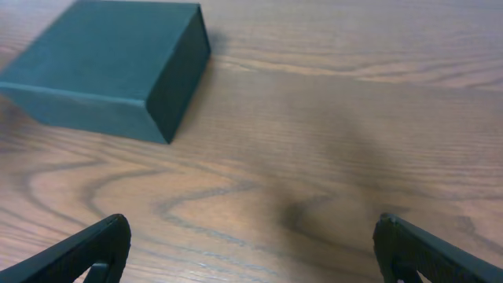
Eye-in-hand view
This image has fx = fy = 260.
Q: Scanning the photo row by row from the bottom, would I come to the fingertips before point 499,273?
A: No.
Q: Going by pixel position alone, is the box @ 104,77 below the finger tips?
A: No.
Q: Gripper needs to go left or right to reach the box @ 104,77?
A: Left.
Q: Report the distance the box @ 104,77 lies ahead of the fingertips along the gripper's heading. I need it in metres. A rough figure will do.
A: 0.21 m.
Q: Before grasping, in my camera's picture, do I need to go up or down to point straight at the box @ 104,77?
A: Up.
